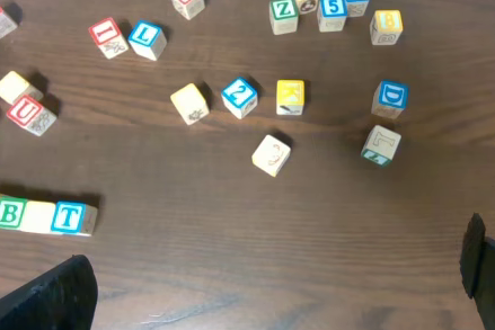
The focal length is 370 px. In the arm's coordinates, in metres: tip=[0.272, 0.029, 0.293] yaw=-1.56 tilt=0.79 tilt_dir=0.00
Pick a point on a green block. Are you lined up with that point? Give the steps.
Green block: at (10, 206)
Where the gripper would land if lowered vertically: (268, 281)
Error right in the picture ≈ -0.262 m
Error up in the picture ≈ 0.067 m
Picture right, in the arm's axes = (cos(yaw), sin(yaw)) = (cos(-1.56), sin(-1.56)) = (0.011, -1.000)
Picture up, in the arm's axes = (-sin(yaw), cos(yaw)) = (1.000, 0.011)
Move = error right · picture right + error up · picture up = -0.262 · (0.011, -1.000) + 0.067 · (1.000, 0.011) = (0.064, 0.263) m
Goal = tip + move = (0.272, 0.029) + (0.064, 0.263) = (0.336, 0.292) m
Distance to move = √(0.064² + 0.263²) = 0.271 m
Lined up (within 0.02 m)? 0.271 ≥ 0.02, so no
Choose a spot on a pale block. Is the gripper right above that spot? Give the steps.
Pale block: at (188, 100)
Where the gripper would land if lowered vertically: (268, 281)
Error right in the picture ≈ -0.091 m
Error up in the picture ≈ 0.186 m
Picture right, in the arm's axes = (cos(yaw), sin(yaw)) = (cos(-1.56), sin(-1.56)) = (0.011, -1.000)
Picture up, in the arm's axes = (-sin(yaw), cos(yaw)) = (1.000, 0.011)
Move = error right · picture right + error up · picture up = -0.091 · (0.011, -1.000) + 0.186 · (1.000, 0.011) = (0.185, 0.093) m
Goal = tip + move = (0.272, 0.029) + (0.185, 0.093) = (0.457, 0.122) m
Distance to move = √(0.185² + 0.093²) = 0.207 m
Lined up (within 0.02 m)? 0.207 ≥ 0.02, so no
